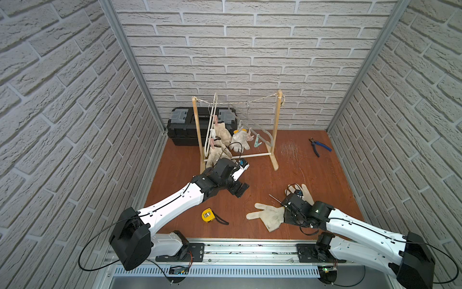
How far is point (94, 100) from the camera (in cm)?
66.2
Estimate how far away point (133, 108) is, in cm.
91.9
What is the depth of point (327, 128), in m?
1.242
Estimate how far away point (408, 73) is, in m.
0.685
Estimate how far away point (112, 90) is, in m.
0.763
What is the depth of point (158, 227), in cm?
44.5
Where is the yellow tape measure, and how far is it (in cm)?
(208, 214), 83.3 cm
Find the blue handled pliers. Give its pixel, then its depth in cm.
(314, 143), 114.7 cm
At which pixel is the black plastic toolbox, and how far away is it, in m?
(181, 129), 1.005 m
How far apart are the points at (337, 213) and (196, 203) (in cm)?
44.5
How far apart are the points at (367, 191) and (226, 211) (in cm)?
73.3
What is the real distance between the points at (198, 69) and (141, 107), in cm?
39.4
